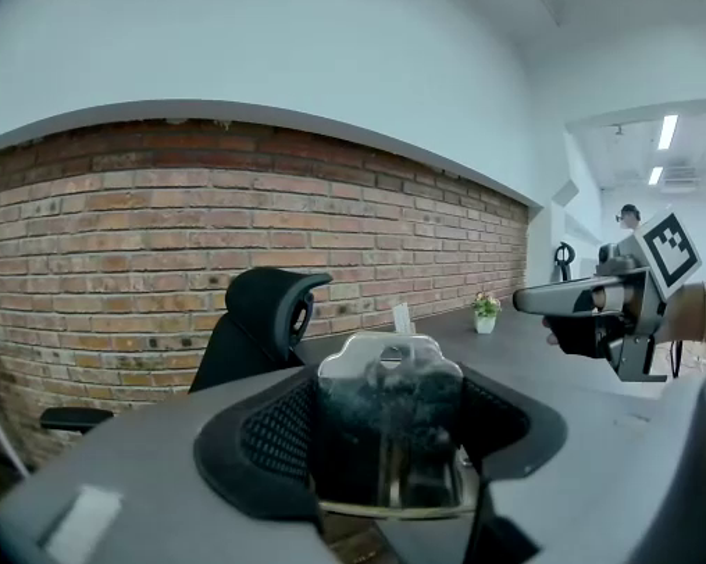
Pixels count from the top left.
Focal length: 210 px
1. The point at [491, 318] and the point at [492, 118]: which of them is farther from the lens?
the point at [492, 118]
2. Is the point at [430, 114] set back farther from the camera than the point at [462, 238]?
no
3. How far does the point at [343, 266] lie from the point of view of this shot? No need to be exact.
28 inches
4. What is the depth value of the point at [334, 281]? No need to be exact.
28 inches
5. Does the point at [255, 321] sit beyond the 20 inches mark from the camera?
no
